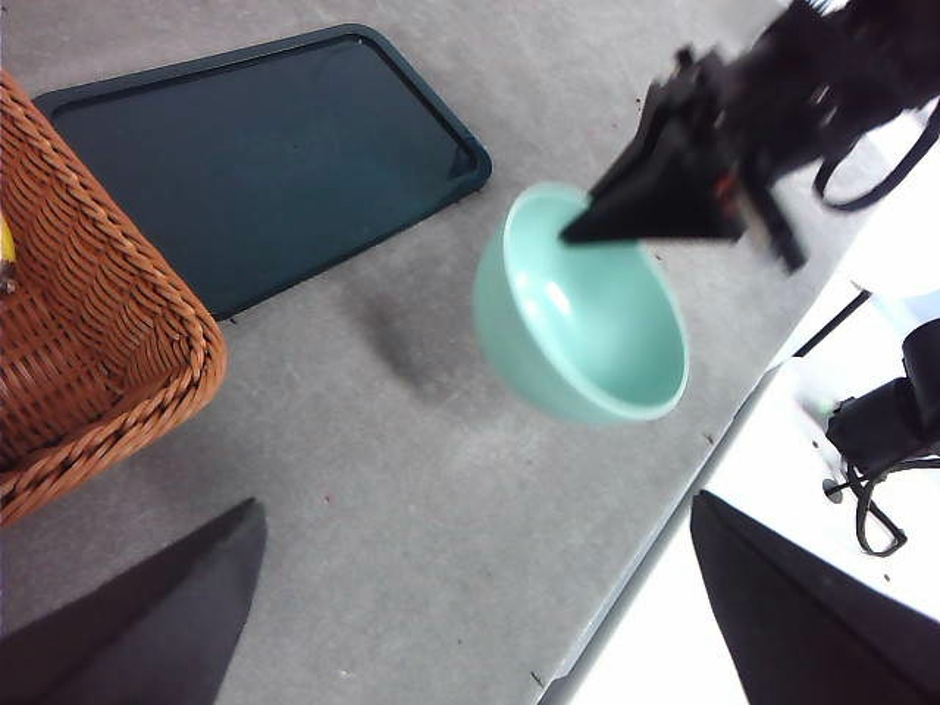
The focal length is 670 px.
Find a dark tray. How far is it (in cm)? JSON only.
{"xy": [262, 162], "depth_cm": 41.7}
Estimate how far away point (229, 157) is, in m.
0.408
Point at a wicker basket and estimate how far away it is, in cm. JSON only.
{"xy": [112, 351], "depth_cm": 30.8}
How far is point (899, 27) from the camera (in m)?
0.281
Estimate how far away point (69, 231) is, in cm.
30.0
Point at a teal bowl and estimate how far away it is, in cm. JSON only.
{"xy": [579, 322], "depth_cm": 39.5}
